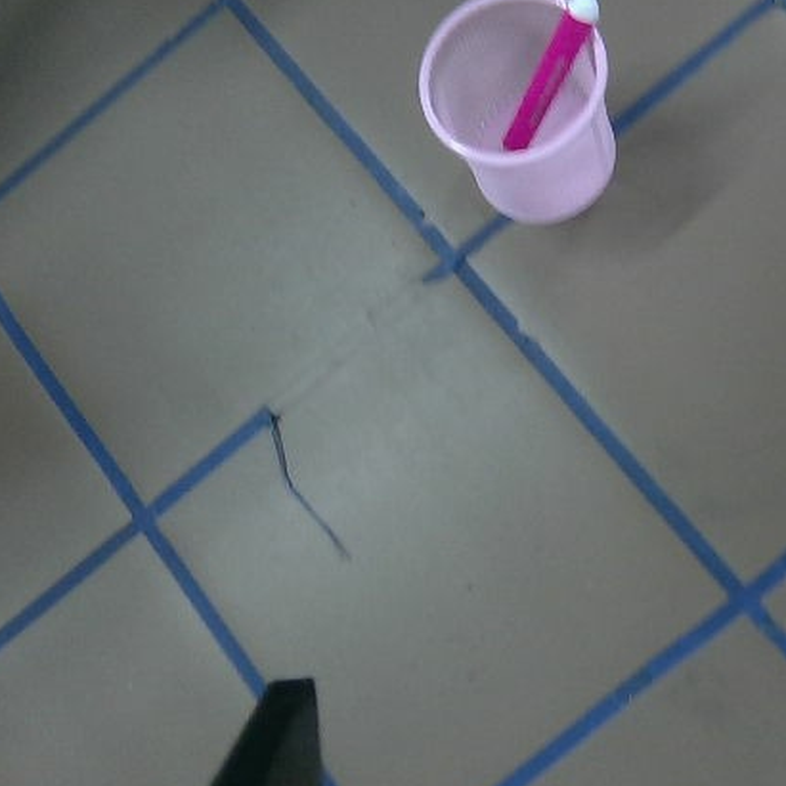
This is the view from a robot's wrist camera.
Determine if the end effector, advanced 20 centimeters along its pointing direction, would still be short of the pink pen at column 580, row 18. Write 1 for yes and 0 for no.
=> 1
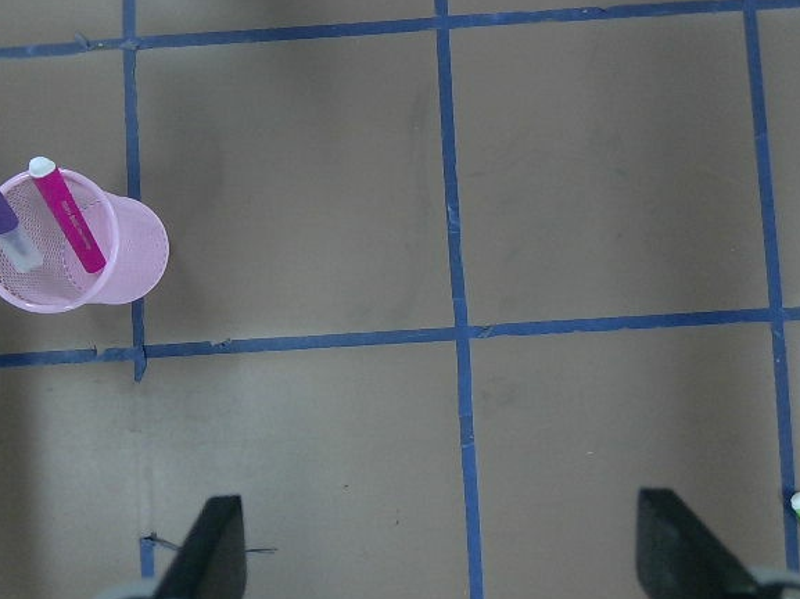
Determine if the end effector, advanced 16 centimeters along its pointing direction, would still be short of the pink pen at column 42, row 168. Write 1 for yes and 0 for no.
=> 1
